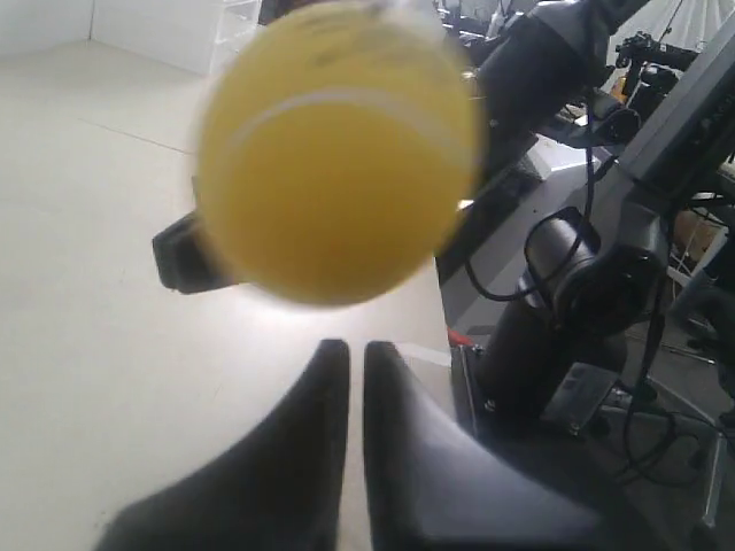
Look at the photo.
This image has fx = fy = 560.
depth to the point at x=512, y=220 ... 1313 mm
depth to the point at x=125, y=118 ... 783 mm
depth to the point at x=22, y=77 ... 810 mm
depth to the point at x=613, y=502 ... 404 mm
